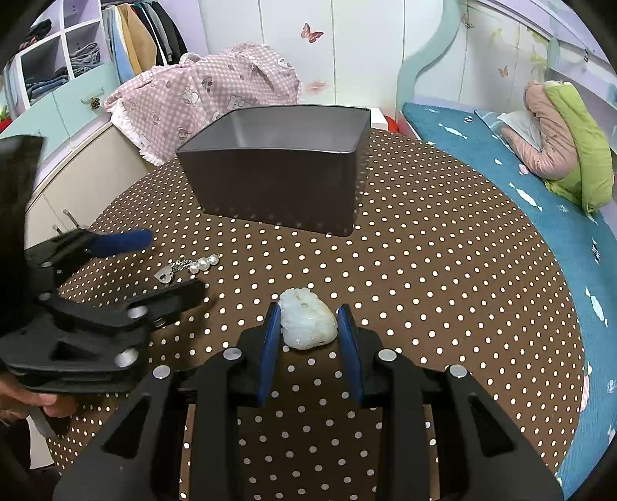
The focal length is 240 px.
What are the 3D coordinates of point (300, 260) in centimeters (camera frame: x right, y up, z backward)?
(-0.5, -0.6, -16.3)

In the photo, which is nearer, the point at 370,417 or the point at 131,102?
the point at 370,417

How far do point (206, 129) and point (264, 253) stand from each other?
13.0 centimetres

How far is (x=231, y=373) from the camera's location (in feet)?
0.225

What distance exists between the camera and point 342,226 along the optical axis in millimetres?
166

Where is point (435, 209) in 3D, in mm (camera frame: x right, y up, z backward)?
(111, 36, -184)

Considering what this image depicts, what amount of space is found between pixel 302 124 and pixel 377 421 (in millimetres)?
238

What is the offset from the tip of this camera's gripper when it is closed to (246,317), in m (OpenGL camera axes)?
(-0.039, -0.004, -0.010)

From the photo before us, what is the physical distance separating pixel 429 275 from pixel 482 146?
1.119 metres

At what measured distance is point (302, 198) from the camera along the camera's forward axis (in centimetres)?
15.7

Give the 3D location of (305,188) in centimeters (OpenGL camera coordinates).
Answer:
(-0.2, 4.0, -15.0)

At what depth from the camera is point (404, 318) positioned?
0.129 meters

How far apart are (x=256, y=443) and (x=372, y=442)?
2.32 inches

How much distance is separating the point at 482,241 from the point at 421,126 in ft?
3.484

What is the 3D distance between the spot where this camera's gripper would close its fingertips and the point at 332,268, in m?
0.040

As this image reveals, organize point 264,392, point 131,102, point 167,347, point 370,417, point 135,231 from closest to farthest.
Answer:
point 264,392, point 370,417, point 167,347, point 135,231, point 131,102

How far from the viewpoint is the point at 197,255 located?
0.576 feet

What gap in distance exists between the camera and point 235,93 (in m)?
0.715

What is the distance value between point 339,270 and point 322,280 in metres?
0.014

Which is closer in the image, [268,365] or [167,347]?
[268,365]

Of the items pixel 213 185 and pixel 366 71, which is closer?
pixel 213 185

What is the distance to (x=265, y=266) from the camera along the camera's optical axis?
0.163 metres

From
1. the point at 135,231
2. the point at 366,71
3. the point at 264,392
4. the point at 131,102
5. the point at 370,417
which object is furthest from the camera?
the point at 366,71

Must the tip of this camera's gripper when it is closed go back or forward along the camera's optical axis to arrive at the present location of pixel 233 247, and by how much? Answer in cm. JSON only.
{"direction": "forward", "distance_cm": 4.8}

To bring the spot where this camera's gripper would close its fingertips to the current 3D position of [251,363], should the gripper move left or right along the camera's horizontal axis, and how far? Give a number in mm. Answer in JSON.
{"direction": "left", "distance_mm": 21}

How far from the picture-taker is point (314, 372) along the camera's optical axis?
11.6 centimetres

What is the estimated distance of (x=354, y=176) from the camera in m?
0.137
